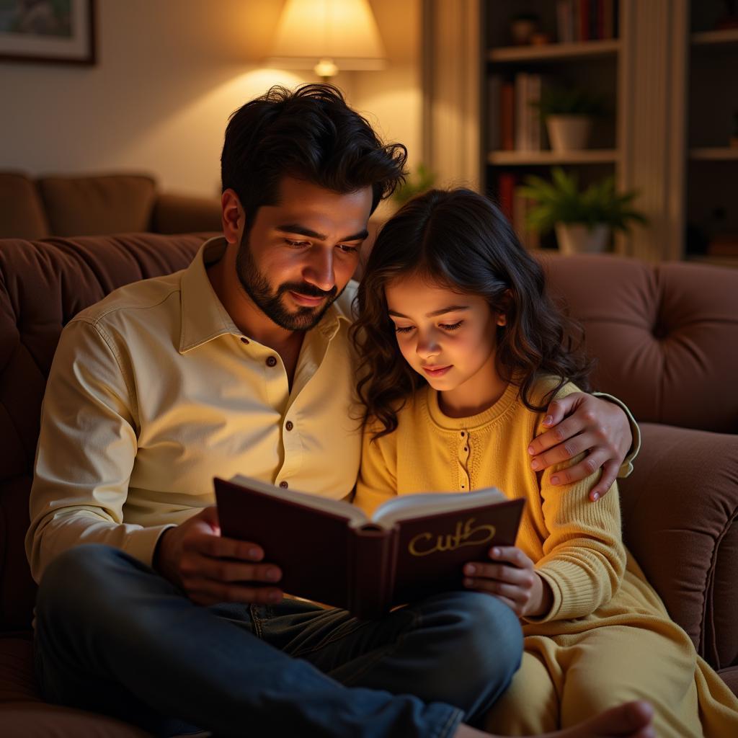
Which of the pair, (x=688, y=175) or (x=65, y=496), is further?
(x=688, y=175)

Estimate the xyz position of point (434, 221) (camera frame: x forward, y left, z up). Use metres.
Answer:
(1.58, -0.10, 0.24)

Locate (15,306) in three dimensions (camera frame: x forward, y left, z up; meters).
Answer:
(1.65, 0.59, 0.10)

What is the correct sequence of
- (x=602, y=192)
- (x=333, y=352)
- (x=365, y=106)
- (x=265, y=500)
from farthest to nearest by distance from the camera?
1. (x=365, y=106)
2. (x=602, y=192)
3. (x=333, y=352)
4. (x=265, y=500)

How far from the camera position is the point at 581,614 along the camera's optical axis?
1.41 m

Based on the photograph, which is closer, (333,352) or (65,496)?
(65,496)

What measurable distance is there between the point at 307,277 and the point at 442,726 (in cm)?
75

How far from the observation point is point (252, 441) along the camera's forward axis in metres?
1.59

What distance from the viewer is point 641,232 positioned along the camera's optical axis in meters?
3.53

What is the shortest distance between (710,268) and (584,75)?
2159mm

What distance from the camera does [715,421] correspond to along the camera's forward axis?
1.86 meters

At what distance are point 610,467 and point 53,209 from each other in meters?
2.20

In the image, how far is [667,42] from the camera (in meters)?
3.35

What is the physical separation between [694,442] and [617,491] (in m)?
0.21

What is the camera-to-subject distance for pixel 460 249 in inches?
61.0

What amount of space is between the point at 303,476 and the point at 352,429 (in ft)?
0.42

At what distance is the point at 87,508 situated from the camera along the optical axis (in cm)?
142

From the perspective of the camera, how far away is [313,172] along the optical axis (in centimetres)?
156

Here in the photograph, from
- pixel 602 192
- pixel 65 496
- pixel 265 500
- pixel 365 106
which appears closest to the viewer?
pixel 265 500

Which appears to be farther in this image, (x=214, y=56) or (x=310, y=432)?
(x=214, y=56)

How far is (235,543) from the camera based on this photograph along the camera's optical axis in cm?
122

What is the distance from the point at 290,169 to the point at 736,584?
0.96 m

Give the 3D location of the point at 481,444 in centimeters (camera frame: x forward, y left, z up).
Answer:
(160, -18, -12)
